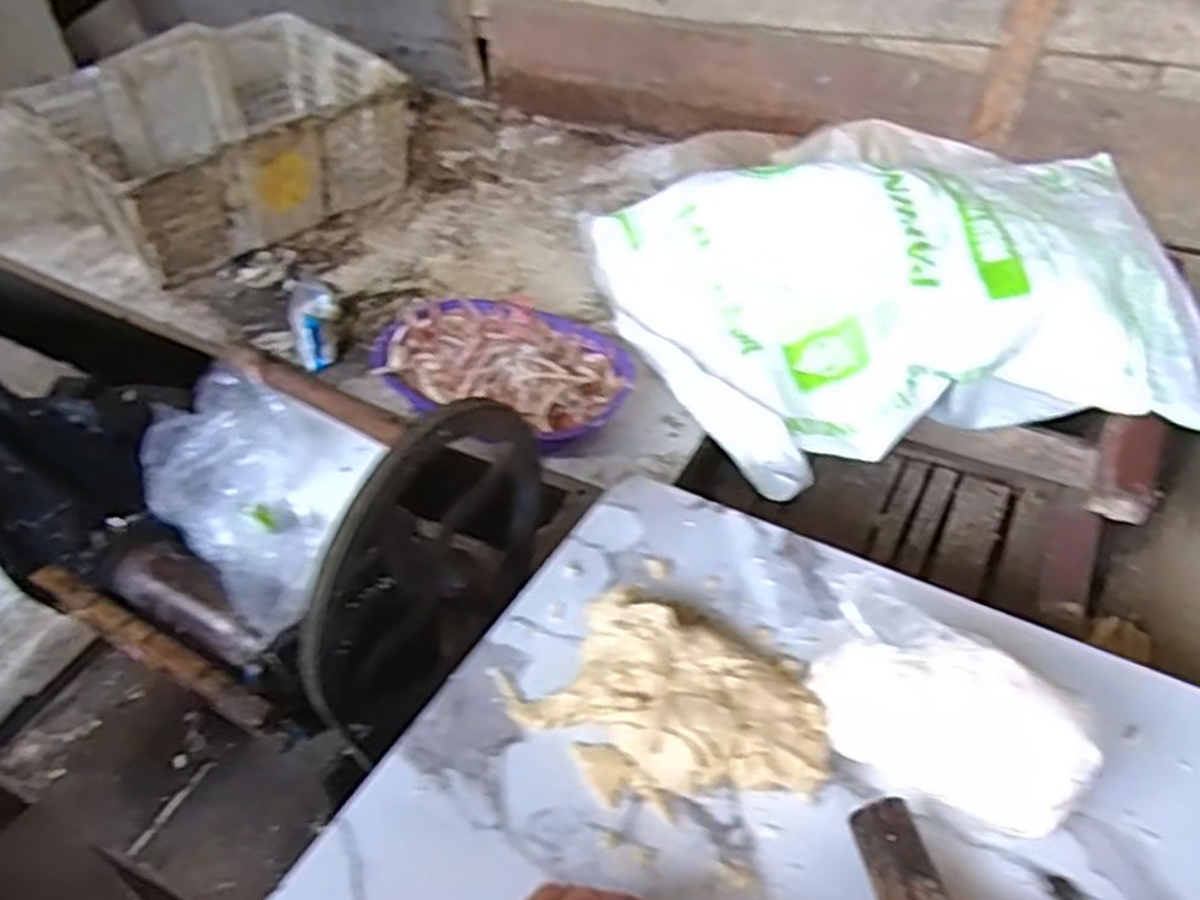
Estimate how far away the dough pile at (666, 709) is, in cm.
57.6
